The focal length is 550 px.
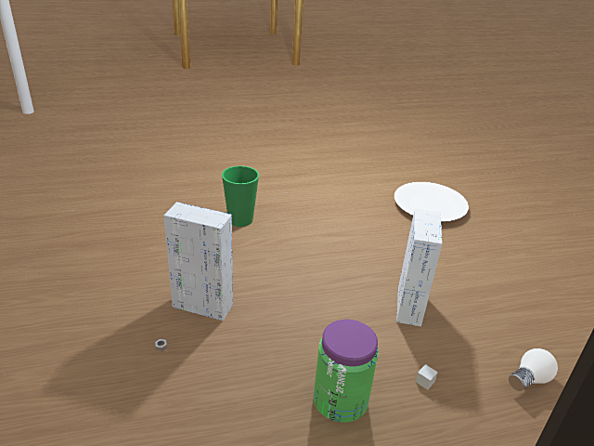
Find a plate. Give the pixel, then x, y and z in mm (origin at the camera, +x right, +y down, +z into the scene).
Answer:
(432, 200), at (299, -50, 1221)

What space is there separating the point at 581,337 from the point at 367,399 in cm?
41.0

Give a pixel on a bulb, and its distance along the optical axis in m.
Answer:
[534,369], 0.784 m

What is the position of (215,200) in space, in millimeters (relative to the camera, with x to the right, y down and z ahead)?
(-174, -49, 1178)

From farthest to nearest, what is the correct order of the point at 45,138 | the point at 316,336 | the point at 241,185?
the point at 45,138 > the point at 241,185 > the point at 316,336

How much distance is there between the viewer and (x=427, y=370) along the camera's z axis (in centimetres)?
79.5

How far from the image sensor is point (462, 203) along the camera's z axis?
3.916 ft

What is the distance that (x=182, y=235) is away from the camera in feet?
2.66

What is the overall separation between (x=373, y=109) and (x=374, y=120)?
0.08 meters

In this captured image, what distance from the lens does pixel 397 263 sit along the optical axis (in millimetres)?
1032

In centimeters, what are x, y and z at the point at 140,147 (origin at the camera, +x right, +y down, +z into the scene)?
(-38.6, -18.7, 136.0)

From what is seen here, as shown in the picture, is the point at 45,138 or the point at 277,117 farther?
the point at 277,117

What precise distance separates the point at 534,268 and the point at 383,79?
39.91 inches

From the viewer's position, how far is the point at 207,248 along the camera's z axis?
2.654 ft

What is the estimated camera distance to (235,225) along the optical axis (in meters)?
1.10

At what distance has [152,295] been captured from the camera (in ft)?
3.02

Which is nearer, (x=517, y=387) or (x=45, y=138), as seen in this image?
(x=517, y=387)

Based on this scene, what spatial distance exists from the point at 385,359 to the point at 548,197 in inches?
26.51

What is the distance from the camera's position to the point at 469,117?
64.25 inches

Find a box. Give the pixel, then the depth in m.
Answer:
(200, 259), 0.825 m
